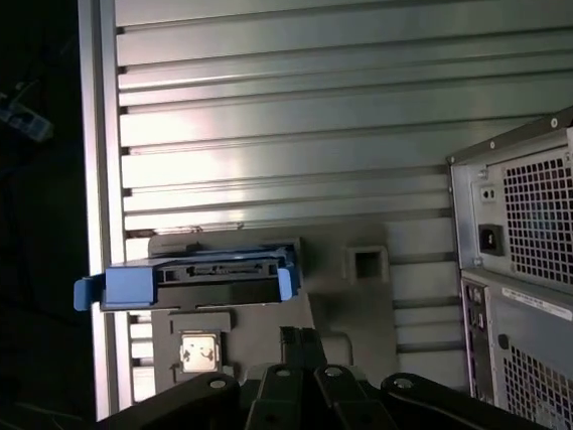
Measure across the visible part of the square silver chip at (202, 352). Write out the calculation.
Actual size ≈ 3.4 cm
Edges: (180, 352), (219, 352)
Apparent size = 219 − 180 = 39 px
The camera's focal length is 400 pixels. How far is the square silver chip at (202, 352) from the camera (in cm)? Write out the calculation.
Depth = focal length × actual size ÷ apparent size = 400 × 3.4 ÷ 39 = 34.9 cm
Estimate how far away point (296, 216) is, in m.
0.37
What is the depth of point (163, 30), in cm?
38.6
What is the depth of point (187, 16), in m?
0.39
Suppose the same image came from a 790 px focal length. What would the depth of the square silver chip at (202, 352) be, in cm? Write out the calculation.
Depth = focal length × actual size ÷ apparent size = 790 × 3.4 ÷ 39 = 68.9 cm
